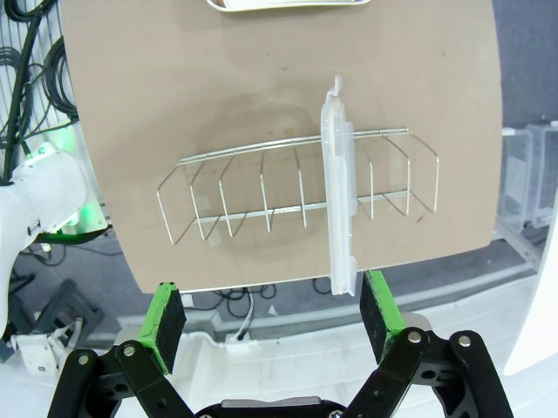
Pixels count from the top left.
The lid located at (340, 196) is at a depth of 240mm.
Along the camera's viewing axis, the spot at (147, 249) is 454mm out.
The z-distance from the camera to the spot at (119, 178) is 407mm.
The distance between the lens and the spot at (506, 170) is 1244mm.
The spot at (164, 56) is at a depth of 341mm.
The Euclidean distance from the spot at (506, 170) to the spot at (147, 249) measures 1545mm.
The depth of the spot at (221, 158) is 396mm.
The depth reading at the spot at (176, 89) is 359mm.
